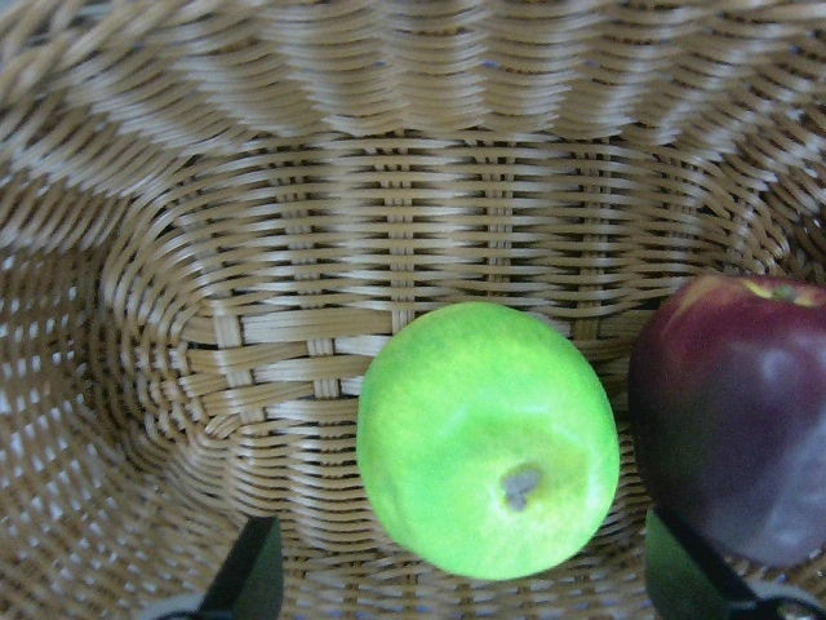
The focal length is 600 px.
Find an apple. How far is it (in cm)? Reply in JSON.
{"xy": [488, 444], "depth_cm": 15.3}
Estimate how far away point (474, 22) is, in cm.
14.7
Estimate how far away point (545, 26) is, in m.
0.148
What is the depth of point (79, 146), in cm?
16.2
